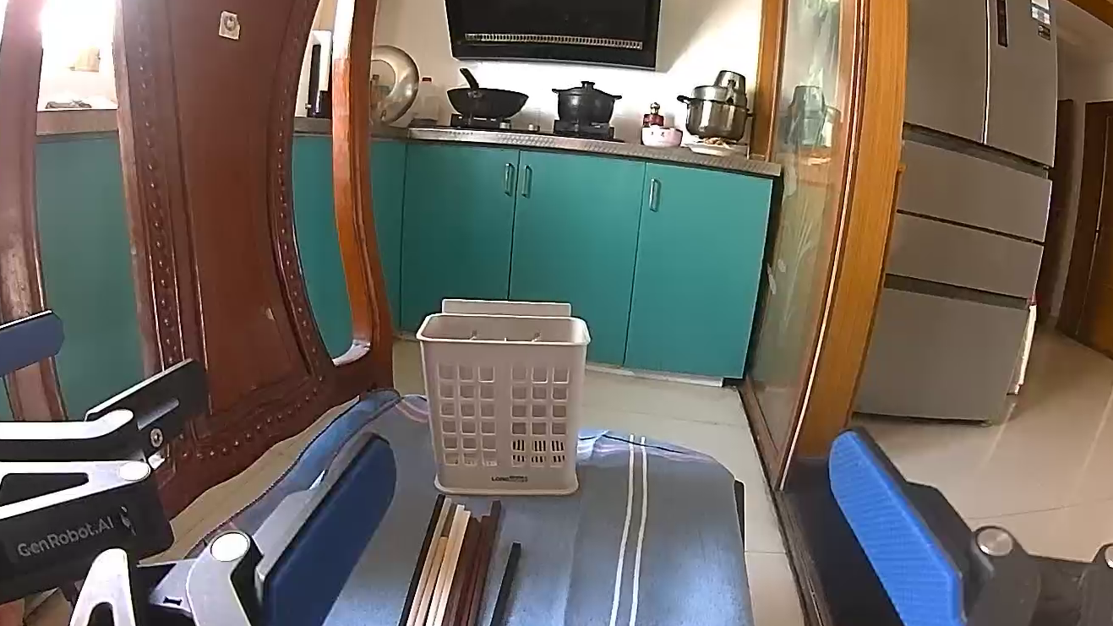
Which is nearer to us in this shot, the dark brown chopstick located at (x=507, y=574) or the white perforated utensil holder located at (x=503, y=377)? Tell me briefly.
It looks like the dark brown chopstick is nearer.

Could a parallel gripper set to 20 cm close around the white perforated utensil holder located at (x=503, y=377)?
yep

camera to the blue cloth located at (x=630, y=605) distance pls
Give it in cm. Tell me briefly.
Roughly 31.7 cm from the viewpoint.

